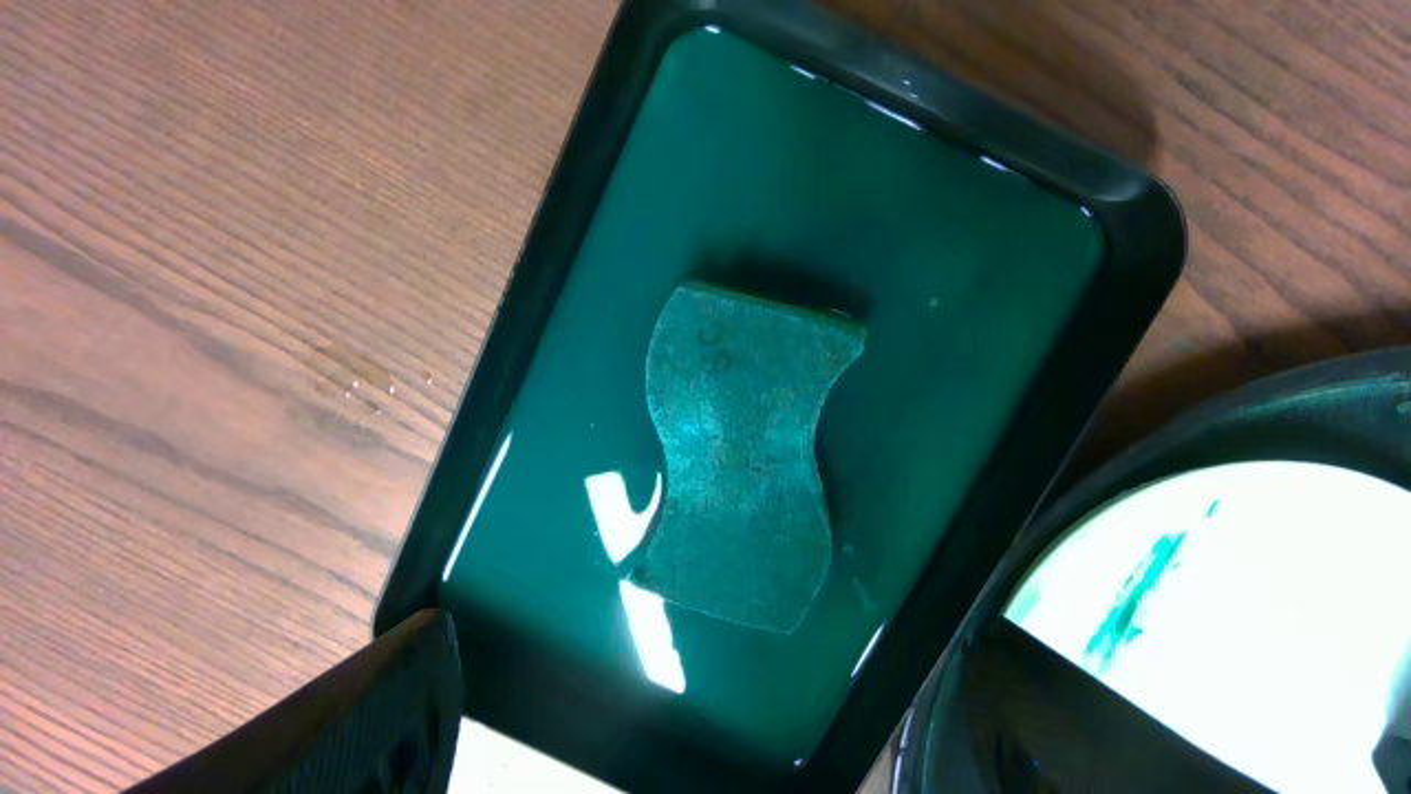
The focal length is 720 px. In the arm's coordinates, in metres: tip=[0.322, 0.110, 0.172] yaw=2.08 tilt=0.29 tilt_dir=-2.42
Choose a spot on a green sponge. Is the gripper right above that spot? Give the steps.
Green sponge: pixel (746, 353)
Spot straight below the gripper: (736, 418)
Error right in the picture ≈ 0.003 m
Error up in the picture ≈ 0.022 m
Picture right, in the arm's axes = (cos(yaw), sin(yaw)) = (cos(2.08), sin(2.08)) = (-0.487, 0.873)
Picture up, in the arm's axes = (-sin(yaw), cos(yaw)) = (-0.873, -0.487)
Move = error right × picture right + error up × picture up = 0.003 × (-0.487, 0.873) + 0.022 × (-0.873, -0.487) = (-0.021, -0.008) m
Target = tip + move = (0.322, 0.110) + (-0.021, -0.008) = (0.301, 0.102) m
Length of the move = √((-0.021)² + (-0.008)²) = 0.022 m
Lined up (within 0.02 m)? 0.022 ≥ 0.02, so no
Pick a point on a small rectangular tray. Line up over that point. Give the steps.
Small rectangular tray: pixel (545, 704)
Spot straight below the gripper: (736, 418)
Error right in the picture ≈ -0.075 m
Error up in the picture ≈ -0.122 m
Picture right, in the arm's axes = (cos(yaw), sin(yaw)) = (cos(2.08), sin(2.08)) = (-0.487, 0.873)
Picture up, in the arm's axes = (-sin(yaw), cos(yaw)) = (-0.873, -0.487)
Move = error right × picture right + error up × picture up = -0.075 × (-0.487, 0.873) + (-0.122) × (-0.873, -0.487) = (0.143, -0.006) m
Target = tip + move = (0.322, 0.110) + (0.143, -0.006) = (0.465, 0.104) m
Length of the move = √(0.143² + (-0.006)²) = 0.143 m
Lined up to begin with (within 0.02 m)? 0.143 ≥ 0.02, so no
